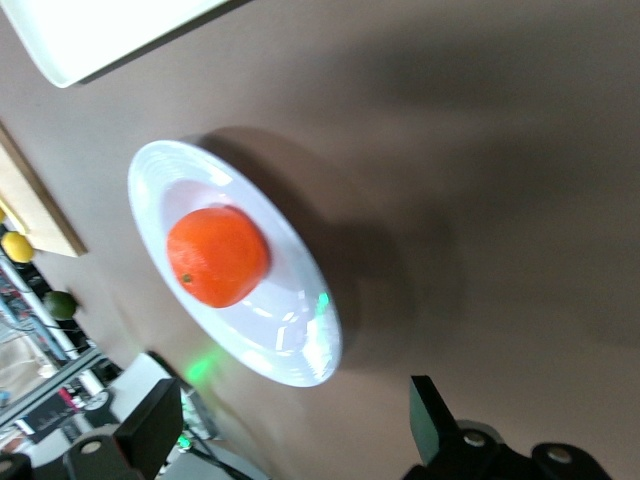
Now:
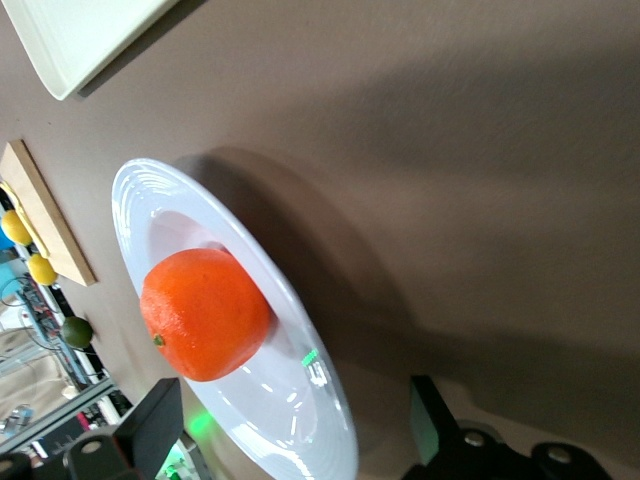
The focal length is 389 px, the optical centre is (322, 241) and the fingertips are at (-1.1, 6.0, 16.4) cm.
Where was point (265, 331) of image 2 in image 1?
[264, 269]
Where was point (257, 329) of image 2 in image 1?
[259, 266]
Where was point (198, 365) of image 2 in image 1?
[218, 293]
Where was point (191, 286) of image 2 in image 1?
[209, 235]
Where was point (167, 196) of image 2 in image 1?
[183, 168]
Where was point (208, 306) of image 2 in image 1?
[223, 250]
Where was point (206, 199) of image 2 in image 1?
[224, 168]
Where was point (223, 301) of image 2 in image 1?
[233, 246]
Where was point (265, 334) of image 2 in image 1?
[264, 271]
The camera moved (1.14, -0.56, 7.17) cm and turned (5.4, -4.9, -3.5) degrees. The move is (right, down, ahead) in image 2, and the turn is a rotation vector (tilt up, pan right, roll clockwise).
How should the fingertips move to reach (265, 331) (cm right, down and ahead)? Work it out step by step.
Match in image 1: (264, 269)
Lens distortion: small
With the camera's turn undone = (264, 269) rotated by (-5.4, 4.9, 3.5) degrees = (294, 303)
Parallax in x = 294 - 265 = 29 px
Pixels from centre = 294 - 322 = -28 px
Depth = (focal length * move right - pixels from centre * move ahead) / parallax = (389 * 1.14 - (-28) * 7.17) / 29 = (443.46 - (-200.76)) / 29 = 644.22 / 29 = 22.2 cm
Right of the camera = (x - centre x) * depth / focal length = (265 - 322) * 22.2 / 389 = -3.3 cm
Down from the camera = (y - centre y) * depth / focal length = (331 - 241) * 22.2 / 389 = 5.1 cm
Offset = (right, down, depth) - fingertips = (-3.3, 5.1, 22.2) - (-1.1, 6.0, 16.4) = (-2.2, -0.9, 5.8) cm
Would closing now pinch that exact spot? no
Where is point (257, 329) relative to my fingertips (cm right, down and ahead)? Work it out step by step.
Match in image 1: (259, 266)
Lens distortion: small
With the camera's turn undone = (259, 266) rotated by (-5.4, 4.9, 3.5) degrees = (290, 300)
Parallax in x = 290 - 257 = 33 px
Pixels from centre = 290 - 322 = -32 px
Depth = (focal length * move right - pixels from centre * move ahead) / parallax = (389 * 1.14 - (-32) * 7.17) / 33 = (443.46 - (-229.44)) / 33 = 672.9 / 33 = 20.4 cm
Right of the camera = (x - centre x) * depth / focal length = (257 - 322) * 20.4 / 389 = -3.4 cm
Down from the camera = (y - centre y) * depth / focal length = (329 - 241) * 20.4 / 389 = 4.6 cm
Offset = (right, down, depth) - fingertips = (-3.4, 4.6, 20.4) - (-1.1, 6.0, 16.4) = (-2.3, -1.4, 4.0) cm
Would closing now pinch that exact spot? no
